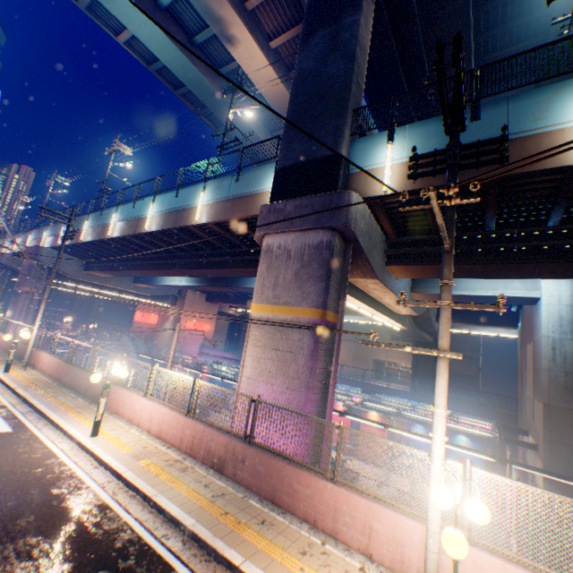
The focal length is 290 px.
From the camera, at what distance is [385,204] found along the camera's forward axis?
11.1 meters

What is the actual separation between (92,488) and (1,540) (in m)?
1.93

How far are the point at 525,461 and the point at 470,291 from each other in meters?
11.2

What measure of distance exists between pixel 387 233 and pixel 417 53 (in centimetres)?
1539

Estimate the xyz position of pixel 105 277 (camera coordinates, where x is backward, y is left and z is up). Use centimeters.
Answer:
(-3275, 2072, 107)

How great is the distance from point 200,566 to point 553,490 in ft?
49.0

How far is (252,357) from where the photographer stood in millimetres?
10422

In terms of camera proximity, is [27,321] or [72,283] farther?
[72,283]

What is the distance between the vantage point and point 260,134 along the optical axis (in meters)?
28.6

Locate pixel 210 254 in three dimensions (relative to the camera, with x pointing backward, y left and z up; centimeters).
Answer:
(-1975, 522, 219)

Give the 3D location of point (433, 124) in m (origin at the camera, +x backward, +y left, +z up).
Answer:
(-9.44, -4.85, 5.32)

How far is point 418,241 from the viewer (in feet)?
40.2

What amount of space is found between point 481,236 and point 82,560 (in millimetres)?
14119

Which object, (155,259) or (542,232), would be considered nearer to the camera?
(542,232)

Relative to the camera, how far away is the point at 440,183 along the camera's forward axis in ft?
29.2

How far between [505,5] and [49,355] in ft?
112

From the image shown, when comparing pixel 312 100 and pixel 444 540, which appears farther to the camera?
pixel 312 100

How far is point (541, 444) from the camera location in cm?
1262

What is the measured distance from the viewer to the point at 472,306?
206 inches

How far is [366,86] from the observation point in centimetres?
2198

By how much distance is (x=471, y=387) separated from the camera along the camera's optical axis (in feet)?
154

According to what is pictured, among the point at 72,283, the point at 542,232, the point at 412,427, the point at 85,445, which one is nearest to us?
the point at 85,445

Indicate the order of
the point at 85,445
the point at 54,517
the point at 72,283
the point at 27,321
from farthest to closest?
the point at 72,283
the point at 27,321
the point at 85,445
the point at 54,517
